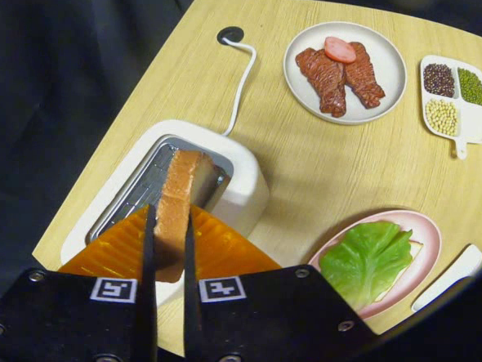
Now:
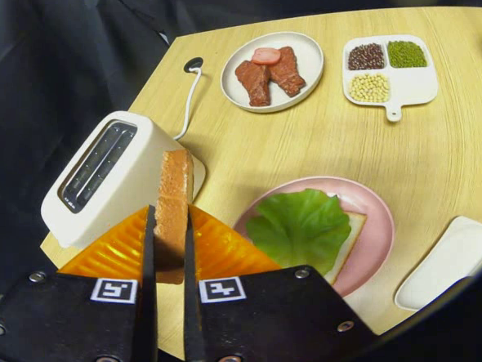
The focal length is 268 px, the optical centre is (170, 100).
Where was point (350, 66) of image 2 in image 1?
[427, 87]
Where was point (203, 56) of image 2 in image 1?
[243, 27]
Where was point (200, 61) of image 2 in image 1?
[239, 33]
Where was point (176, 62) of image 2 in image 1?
[204, 27]
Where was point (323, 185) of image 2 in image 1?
[396, 216]
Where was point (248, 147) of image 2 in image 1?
[319, 163]
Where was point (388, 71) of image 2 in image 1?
[459, 102]
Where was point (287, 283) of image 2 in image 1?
on the gripper
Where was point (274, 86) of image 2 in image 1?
[348, 91]
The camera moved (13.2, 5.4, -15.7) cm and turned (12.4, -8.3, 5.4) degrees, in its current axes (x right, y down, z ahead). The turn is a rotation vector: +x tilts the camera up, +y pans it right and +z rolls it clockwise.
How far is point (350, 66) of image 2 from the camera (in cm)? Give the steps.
In image 1: (427, 87)
Lens distortion: too large to triangulate
Estimated depth: about 37.7 cm
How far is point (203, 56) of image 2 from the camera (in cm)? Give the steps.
In image 1: (243, 27)
Lens distortion: too large to triangulate
Estimated depth: about 70.1 cm
